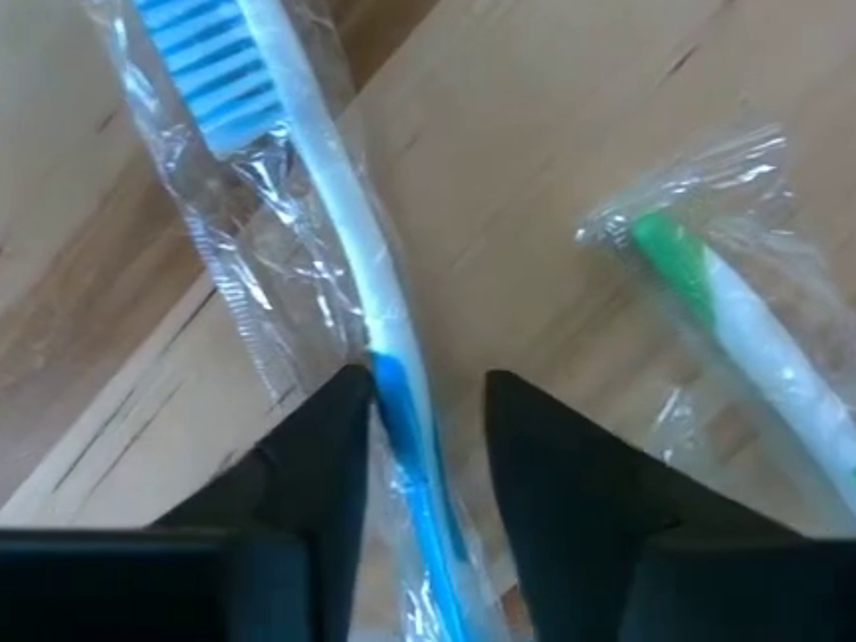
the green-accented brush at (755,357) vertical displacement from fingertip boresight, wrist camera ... 0.8 centimetres up
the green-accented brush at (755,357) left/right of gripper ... right
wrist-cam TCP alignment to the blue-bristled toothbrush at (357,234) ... 1.1 centimetres to the left; 3.3 centimetres up
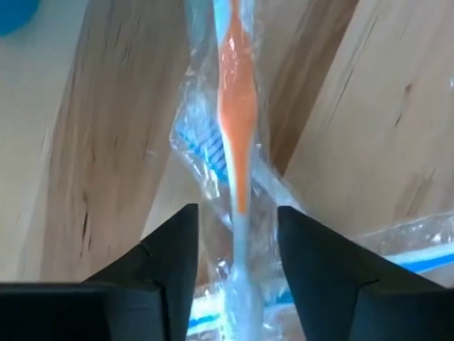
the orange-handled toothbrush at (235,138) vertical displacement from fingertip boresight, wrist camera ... 3.0 centimetres up
